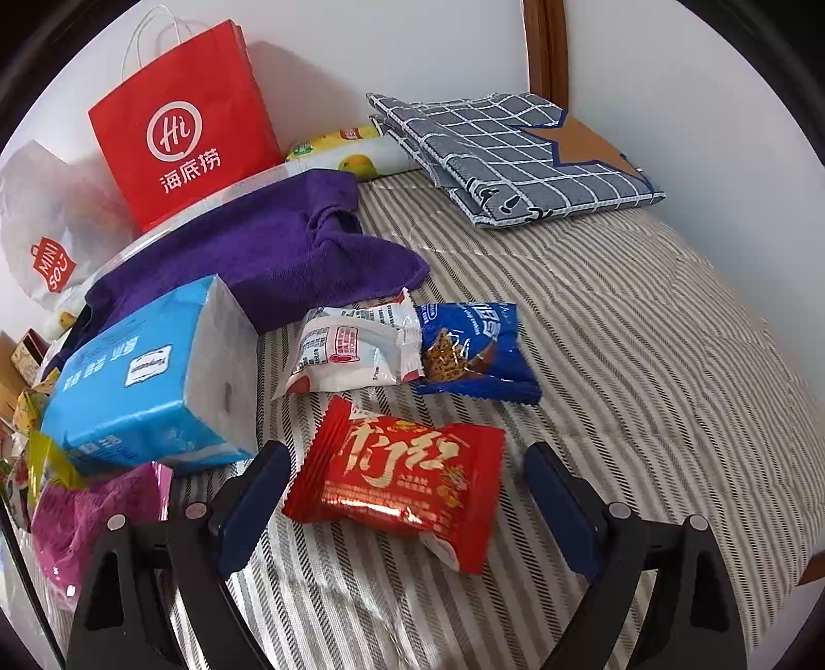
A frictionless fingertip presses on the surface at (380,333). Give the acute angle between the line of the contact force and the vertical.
approximately 36 degrees

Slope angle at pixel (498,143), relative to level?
approximately 10 degrees

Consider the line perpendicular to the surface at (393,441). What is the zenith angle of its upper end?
approximately 8 degrees

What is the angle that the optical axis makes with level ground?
approximately 46 degrees

